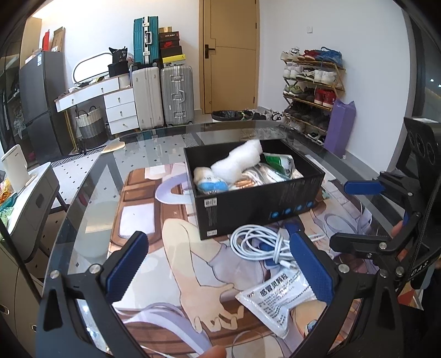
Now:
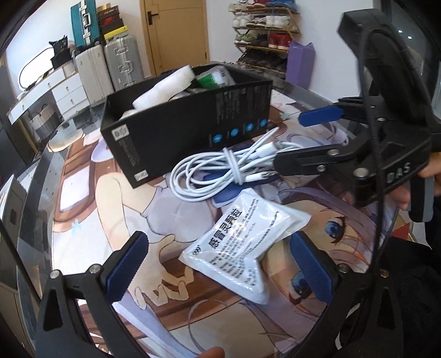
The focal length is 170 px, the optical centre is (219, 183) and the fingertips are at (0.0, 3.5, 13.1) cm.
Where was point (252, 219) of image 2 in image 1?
[293, 283]
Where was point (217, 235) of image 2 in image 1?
[267, 288]
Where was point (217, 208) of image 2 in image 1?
[267, 269]
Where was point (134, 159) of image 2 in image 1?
[212, 221]
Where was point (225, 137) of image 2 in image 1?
[280, 213]
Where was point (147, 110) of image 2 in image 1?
[235, 191]
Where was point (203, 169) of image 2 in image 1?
[261, 238]
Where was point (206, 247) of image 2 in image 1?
[258, 294]
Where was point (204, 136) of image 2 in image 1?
[266, 212]
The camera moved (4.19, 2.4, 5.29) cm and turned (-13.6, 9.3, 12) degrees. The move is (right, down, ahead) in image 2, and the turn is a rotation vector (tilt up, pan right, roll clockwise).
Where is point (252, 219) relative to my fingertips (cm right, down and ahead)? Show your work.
Match in image 1: (293, 283)
Lens distortion: too large to triangulate
Estimated depth ≈ 11.7 cm
Right of the camera = (x - centre x) · depth / focal length = (252 - 219) · 11.7 / 170 = 2.3 cm
Down from the camera = (y - centre y) · depth / focal length = (219 - 183) · 11.7 / 170 = 2.5 cm
Offset = (right, down, depth) - fingertips = (2.3, 2.5, 11.7) - (0.0, 3.5, 13.1) = (2.3, -1.0, -1.4) cm
Between the fingers? maybe
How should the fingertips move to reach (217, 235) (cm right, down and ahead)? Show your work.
Match in image 1: (267, 288)
Lens distortion: too large to triangulate
Estimated depth ≈ 11.9 cm
Right of the camera ≈ -0.1 cm
Down from the camera ≈ 3.8 cm
Offset = (right, down, depth) - fingertips = (-0.1, 3.8, 11.9) - (0.0, 3.5, 13.1) = (-0.1, 0.3, -1.2) cm
Between the fingers? yes
